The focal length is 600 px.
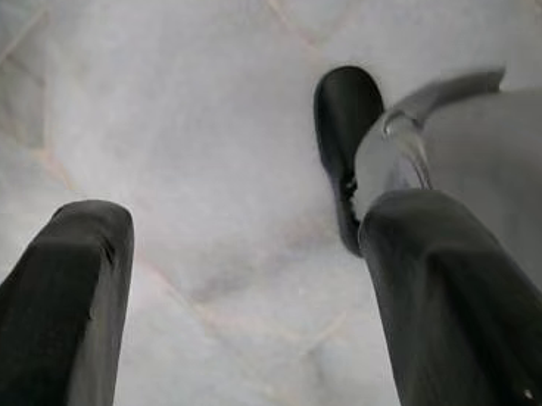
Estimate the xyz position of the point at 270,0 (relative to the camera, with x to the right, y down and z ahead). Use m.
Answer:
(-0.002, -0.205, 0.600)

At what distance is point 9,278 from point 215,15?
57.1cm

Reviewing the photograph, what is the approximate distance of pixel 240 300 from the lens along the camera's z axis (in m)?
0.656

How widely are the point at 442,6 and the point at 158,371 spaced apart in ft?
1.621

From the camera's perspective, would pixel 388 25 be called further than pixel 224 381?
No

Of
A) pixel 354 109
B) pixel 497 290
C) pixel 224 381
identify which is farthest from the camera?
pixel 224 381

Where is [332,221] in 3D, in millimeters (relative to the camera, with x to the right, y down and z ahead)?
(62, 19, 637)

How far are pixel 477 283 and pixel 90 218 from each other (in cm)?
5.1

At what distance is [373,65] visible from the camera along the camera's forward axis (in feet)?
1.997

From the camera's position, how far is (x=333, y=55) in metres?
0.608

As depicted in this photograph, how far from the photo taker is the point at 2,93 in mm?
625

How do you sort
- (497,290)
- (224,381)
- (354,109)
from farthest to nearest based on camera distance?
(224,381) → (354,109) → (497,290)

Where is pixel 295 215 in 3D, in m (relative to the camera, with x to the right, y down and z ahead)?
(0.023, 0.013, 0.636)

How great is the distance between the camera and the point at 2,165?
640 millimetres

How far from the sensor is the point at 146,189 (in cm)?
63.6

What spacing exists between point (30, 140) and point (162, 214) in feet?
0.553

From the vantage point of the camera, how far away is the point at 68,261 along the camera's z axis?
7.0cm

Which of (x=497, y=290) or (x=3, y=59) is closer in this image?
(x=497, y=290)

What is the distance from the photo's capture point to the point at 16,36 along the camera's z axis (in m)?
0.611

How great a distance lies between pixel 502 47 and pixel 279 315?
0.355 m

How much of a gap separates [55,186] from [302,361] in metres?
0.335

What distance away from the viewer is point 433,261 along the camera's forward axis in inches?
3.02
